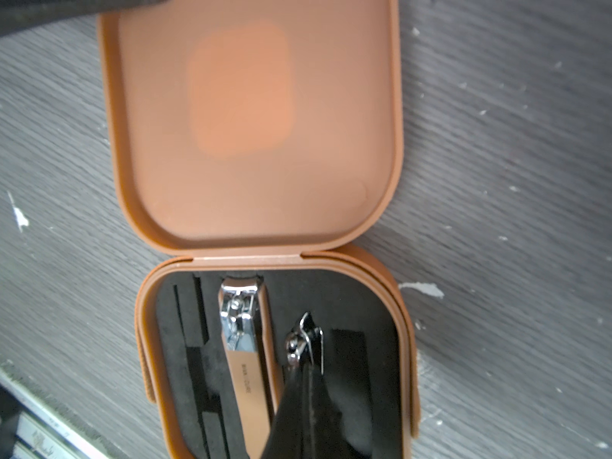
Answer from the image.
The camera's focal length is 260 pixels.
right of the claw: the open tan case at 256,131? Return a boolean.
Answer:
False
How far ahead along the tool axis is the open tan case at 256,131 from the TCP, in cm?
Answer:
3.3 centimetres.
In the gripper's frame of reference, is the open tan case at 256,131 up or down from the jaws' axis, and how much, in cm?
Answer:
Up 7.6 centimetres.
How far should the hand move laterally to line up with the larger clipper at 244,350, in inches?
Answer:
Left 1.0 inches.
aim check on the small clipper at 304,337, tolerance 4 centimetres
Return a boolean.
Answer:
True
